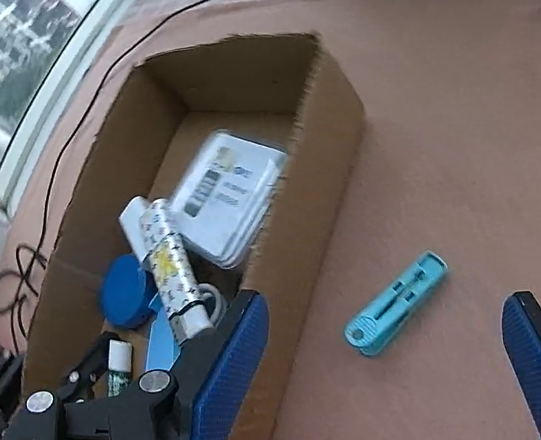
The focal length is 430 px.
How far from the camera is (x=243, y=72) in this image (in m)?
0.248

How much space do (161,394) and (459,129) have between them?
191mm

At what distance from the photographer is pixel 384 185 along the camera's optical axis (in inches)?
8.52

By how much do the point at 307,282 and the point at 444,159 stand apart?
0.093 m

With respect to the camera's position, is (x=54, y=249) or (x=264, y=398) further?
(x=54, y=249)

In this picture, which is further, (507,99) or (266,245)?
(507,99)

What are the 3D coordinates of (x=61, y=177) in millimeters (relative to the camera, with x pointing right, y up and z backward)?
(-236, 40, -432)

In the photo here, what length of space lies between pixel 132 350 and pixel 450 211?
0.220 metres

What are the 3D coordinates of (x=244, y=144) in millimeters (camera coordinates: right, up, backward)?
(-15, 41, -235)

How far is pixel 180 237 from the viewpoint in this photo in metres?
0.223

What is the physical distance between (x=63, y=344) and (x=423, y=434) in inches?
9.44

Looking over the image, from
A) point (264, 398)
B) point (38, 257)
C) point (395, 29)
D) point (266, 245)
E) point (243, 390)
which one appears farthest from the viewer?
point (38, 257)

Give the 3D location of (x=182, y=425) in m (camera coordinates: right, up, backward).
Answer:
(-0.019, -0.039, -0.075)

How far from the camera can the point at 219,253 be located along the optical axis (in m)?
0.209

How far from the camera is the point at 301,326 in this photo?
8.24 inches

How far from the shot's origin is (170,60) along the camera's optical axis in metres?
0.271

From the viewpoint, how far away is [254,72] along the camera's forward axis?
0.797 feet

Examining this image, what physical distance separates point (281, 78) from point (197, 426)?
203 millimetres

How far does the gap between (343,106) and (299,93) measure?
0.143 feet

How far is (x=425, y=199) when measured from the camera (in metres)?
0.201

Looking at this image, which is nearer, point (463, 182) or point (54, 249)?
point (463, 182)

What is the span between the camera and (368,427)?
7.07 inches

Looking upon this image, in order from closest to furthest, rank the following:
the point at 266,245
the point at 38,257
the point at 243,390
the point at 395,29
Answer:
the point at 243,390 → the point at 266,245 → the point at 395,29 → the point at 38,257
